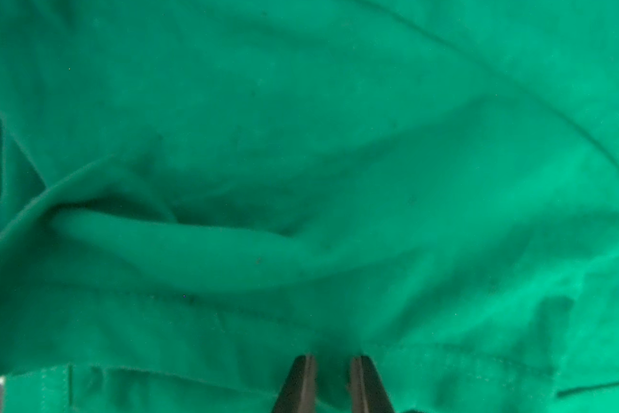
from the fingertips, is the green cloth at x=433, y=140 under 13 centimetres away Yes
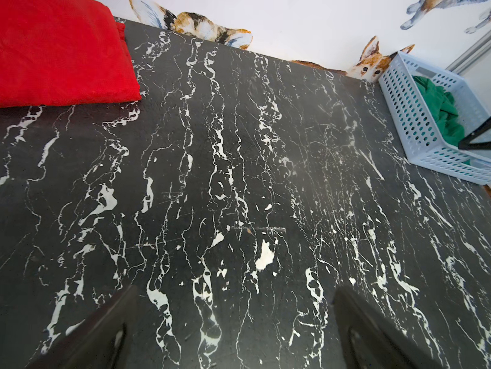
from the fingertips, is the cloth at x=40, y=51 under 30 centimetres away No
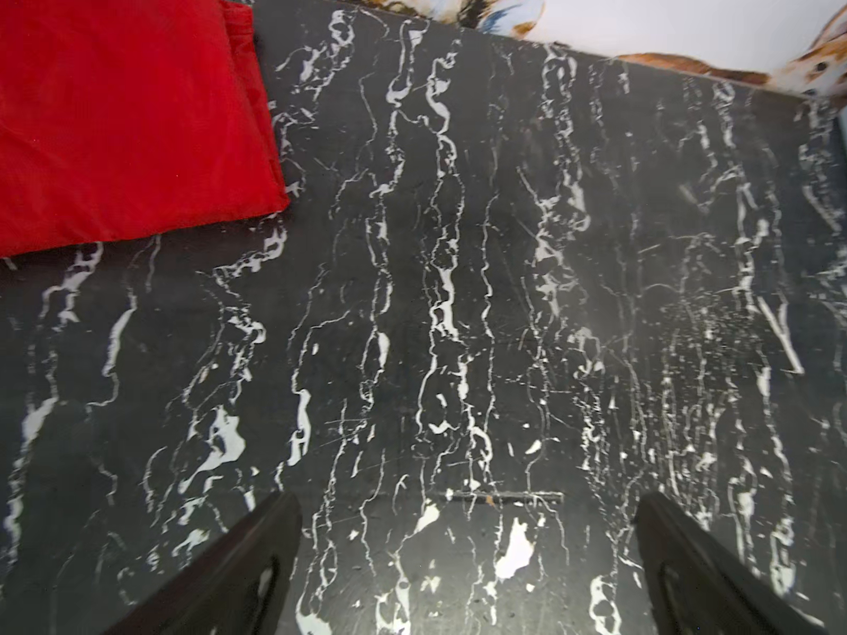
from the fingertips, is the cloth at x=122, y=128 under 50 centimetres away Yes
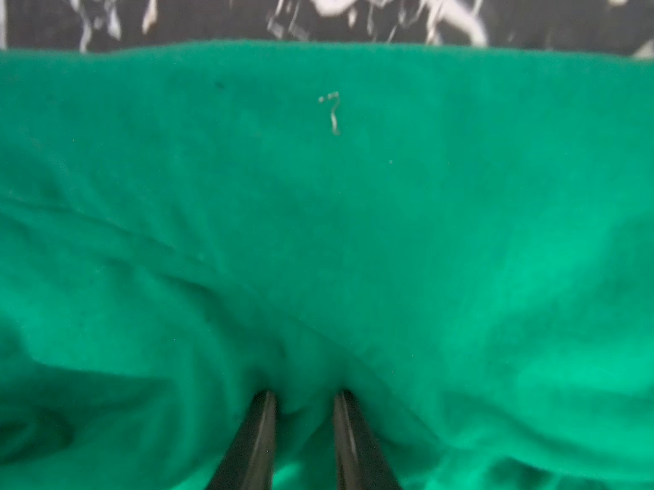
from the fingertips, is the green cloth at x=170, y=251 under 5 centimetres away No
